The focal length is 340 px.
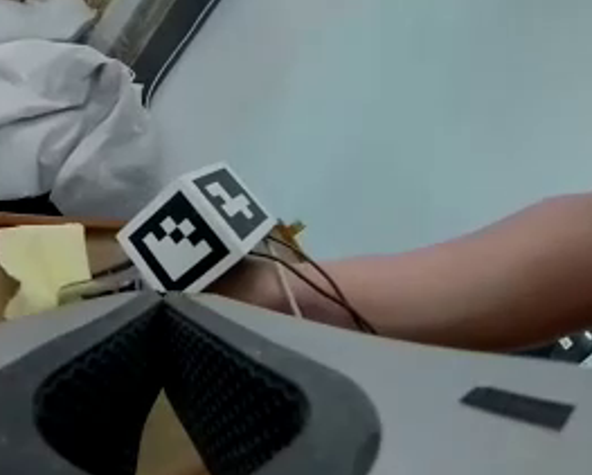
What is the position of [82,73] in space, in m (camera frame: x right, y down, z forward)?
(-0.372, -0.288, 0.478)

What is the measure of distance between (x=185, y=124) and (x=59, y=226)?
0.47 meters

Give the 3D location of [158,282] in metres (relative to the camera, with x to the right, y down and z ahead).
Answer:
(-0.085, 0.033, 0.215)

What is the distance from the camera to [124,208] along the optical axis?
1.919 feet

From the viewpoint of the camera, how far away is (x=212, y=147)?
2.182 feet

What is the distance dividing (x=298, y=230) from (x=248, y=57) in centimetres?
36.0

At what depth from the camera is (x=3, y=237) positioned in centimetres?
23.3

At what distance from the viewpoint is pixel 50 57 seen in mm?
451

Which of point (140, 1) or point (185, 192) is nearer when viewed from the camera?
point (185, 192)

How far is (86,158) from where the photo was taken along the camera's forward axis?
45.9 cm

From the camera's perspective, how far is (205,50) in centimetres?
63.6

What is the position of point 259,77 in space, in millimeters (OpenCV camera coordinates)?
(-53, -298, 607)

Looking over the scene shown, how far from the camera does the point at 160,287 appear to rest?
0.21 m

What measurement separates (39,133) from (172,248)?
422mm

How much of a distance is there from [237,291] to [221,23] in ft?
2.00

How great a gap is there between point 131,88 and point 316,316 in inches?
19.67

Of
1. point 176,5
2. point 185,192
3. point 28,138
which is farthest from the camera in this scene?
point 176,5

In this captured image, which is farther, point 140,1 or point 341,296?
point 140,1

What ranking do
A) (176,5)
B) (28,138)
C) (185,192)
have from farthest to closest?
1. (176,5)
2. (28,138)
3. (185,192)

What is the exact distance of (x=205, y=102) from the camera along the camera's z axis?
0.65 metres

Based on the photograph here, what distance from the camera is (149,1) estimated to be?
2.199ft

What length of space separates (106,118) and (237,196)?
390 millimetres
